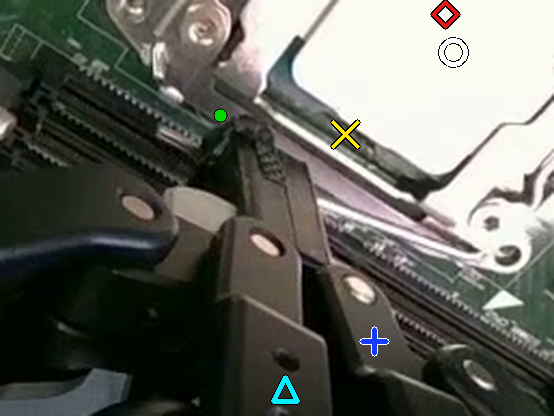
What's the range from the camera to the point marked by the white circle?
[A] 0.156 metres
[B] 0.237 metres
A
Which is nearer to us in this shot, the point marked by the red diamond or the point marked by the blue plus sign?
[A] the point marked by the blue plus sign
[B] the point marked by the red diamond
A
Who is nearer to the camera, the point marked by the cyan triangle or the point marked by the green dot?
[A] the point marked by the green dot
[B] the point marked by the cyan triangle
B
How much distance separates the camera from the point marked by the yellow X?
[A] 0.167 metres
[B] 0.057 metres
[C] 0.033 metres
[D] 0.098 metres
A
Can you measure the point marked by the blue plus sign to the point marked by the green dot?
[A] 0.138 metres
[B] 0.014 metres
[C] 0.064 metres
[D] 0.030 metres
C
